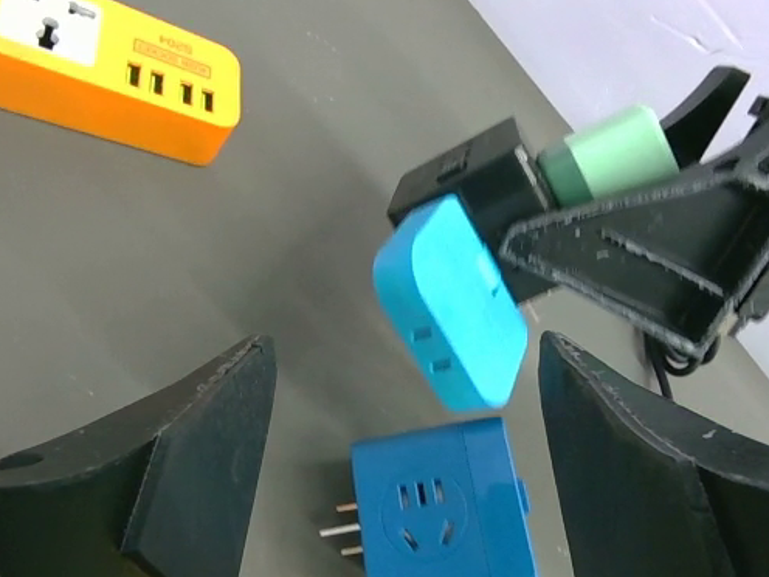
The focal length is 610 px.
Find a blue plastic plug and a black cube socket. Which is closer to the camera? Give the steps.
Blue plastic plug: pixel (445, 300), depth: about 19.3 cm
Black cube socket: pixel (490, 171), depth: about 22.3 cm
Depths: 19.3 < 22.3
Answer: blue plastic plug
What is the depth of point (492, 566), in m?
0.205
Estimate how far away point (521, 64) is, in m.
0.593
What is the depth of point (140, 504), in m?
0.078
